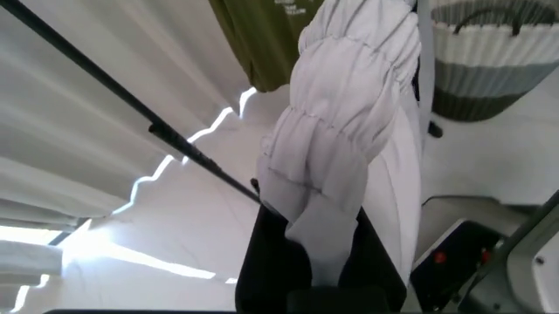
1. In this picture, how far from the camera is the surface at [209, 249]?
1.284m
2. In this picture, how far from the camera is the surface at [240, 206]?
1.330m
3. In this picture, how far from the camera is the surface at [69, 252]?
1.576m
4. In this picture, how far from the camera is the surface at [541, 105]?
1.054m
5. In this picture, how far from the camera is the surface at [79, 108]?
1.151m
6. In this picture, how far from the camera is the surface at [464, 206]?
0.797m
